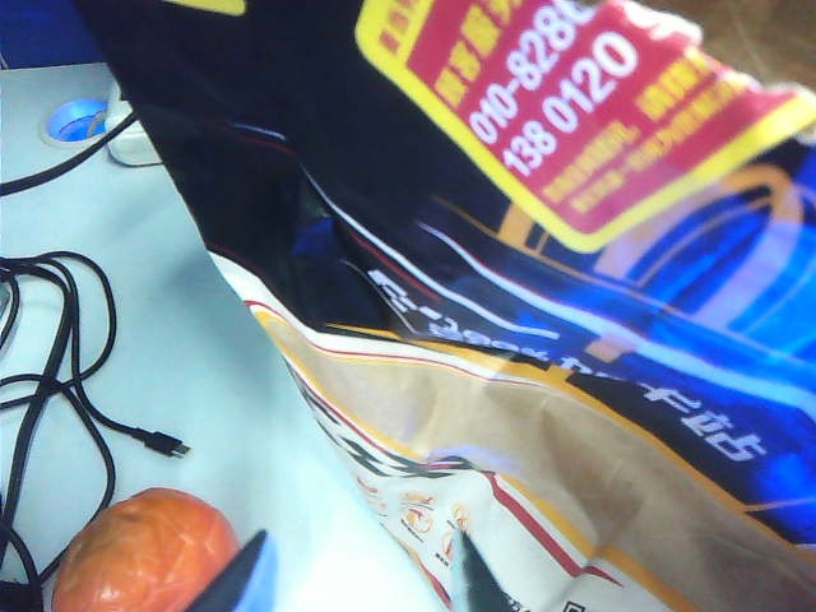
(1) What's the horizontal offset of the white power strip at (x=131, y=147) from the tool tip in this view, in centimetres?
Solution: 21.8 centimetres to the left.
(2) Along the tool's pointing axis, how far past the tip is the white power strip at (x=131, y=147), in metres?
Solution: 0.390 metres in the pointing direction.
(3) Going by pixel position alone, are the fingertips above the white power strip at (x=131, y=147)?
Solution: No.
